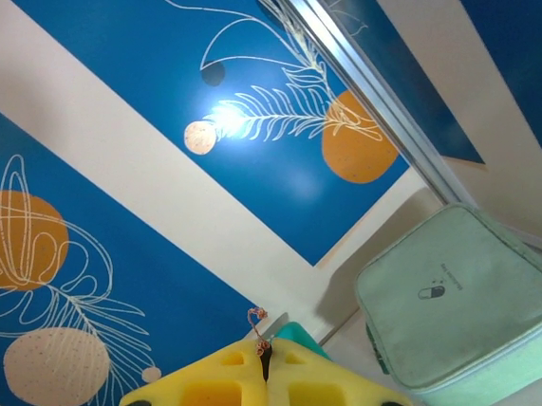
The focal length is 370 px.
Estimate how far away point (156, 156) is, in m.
0.56
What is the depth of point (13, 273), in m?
0.57
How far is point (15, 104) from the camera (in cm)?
50.1
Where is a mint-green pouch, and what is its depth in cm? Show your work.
Pixel: (464, 307)
Opposite edges: (410, 231), (520, 388)
Size in the image = sqrt((520 - 410)**2 + (388 - 231)**2) = 192 px
True size ~ 25.9 cm
Depth = focal length * true size / size in the image = 370 * 25.9 / 192 = 49.9 cm
